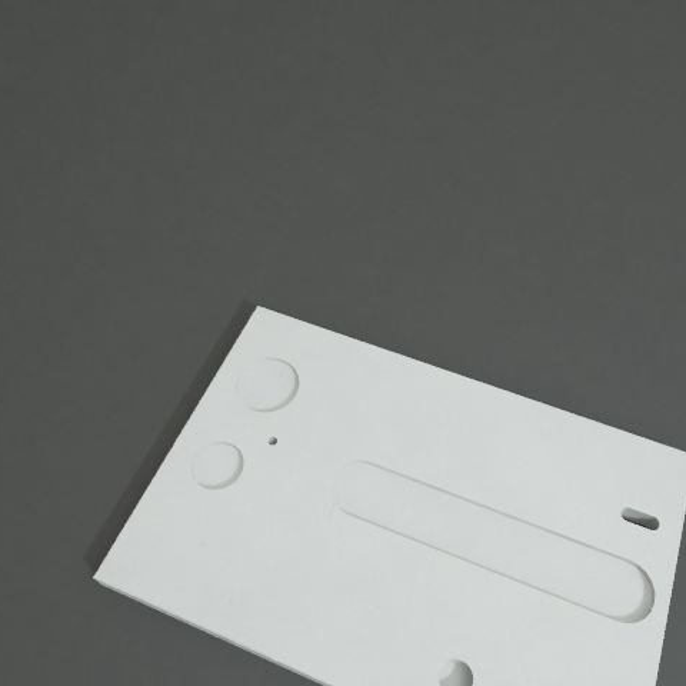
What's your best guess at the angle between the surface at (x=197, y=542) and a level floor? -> 0 deg
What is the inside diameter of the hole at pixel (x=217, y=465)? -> 2 cm
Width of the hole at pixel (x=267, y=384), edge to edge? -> 3 cm
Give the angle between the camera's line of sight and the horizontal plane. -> 57 deg
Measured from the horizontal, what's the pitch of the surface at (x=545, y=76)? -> 0 deg
